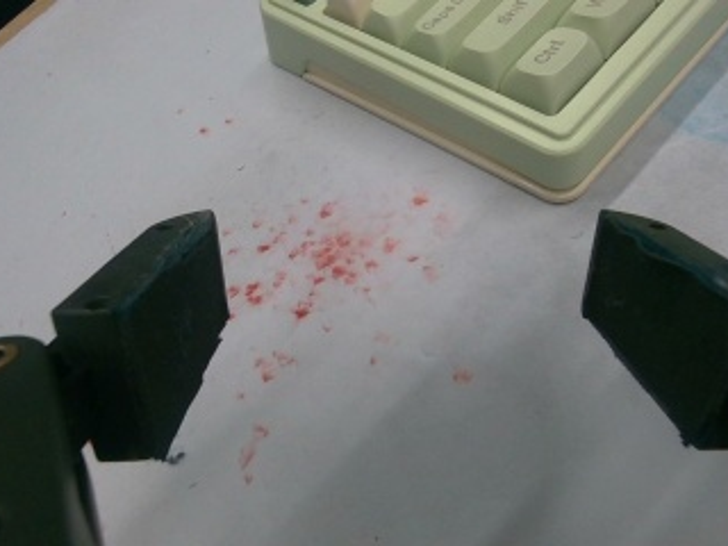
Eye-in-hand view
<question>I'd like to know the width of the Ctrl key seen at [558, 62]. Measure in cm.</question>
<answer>Roughly 2.3 cm.</answer>
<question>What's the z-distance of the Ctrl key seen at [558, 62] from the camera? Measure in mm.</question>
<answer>126 mm or so.</answer>
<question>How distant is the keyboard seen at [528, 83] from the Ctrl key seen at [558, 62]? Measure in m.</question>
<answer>Looks like 0.009 m.</answer>
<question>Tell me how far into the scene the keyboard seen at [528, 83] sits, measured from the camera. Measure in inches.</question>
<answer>That's 5.0 in.</answer>
